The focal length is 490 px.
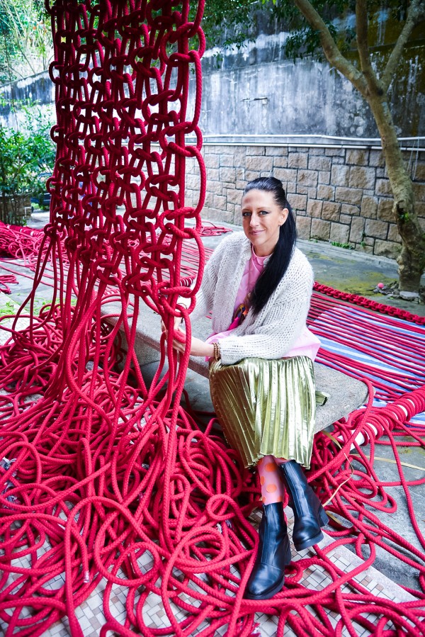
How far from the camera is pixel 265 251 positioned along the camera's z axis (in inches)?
65.1

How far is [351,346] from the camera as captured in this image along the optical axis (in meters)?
3.08

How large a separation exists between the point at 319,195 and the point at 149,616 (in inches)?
213

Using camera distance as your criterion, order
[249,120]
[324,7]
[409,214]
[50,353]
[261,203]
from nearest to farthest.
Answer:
[261,203]
[50,353]
[409,214]
[324,7]
[249,120]

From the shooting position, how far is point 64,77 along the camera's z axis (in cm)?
177

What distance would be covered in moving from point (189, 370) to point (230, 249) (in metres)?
0.85

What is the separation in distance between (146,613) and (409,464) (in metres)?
1.23

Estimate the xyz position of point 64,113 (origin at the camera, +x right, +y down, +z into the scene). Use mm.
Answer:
(-547, -761, 1812)

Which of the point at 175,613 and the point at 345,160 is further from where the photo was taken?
the point at 345,160

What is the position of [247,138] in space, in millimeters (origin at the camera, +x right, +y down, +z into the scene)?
(488, -2507, 6812)

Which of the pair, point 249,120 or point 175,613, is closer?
point 175,613

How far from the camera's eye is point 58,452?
1.68 meters

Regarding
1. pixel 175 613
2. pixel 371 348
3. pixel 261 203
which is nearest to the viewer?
pixel 175 613

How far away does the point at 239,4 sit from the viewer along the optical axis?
5688mm

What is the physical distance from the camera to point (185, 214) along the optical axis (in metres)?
1.26

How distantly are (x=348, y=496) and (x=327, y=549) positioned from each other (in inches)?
10.7

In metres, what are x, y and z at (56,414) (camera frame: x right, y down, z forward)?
(-0.60, 0.37, 1.88)

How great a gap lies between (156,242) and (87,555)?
0.85m

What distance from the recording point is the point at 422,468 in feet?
6.38

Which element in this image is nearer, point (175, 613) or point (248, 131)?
point (175, 613)

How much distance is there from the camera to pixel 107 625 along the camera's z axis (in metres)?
1.12

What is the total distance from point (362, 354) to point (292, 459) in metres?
1.72

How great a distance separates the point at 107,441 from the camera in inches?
65.6
